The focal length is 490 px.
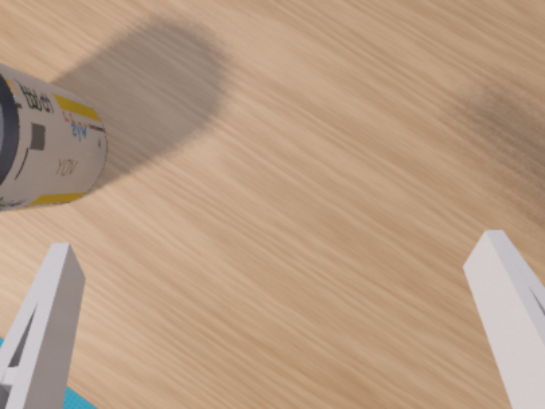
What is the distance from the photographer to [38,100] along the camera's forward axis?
215mm

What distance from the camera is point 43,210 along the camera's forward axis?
301 millimetres

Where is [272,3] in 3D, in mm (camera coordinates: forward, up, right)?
(293, 124, 0)

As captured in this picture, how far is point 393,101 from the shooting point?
294 millimetres

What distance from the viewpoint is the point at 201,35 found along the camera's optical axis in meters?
0.294

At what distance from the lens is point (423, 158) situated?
0.968 ft

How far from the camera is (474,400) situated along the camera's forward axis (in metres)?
0.301

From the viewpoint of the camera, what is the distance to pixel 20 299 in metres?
0.304

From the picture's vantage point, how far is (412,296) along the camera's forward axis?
0.299m

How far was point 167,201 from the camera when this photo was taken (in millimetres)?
299
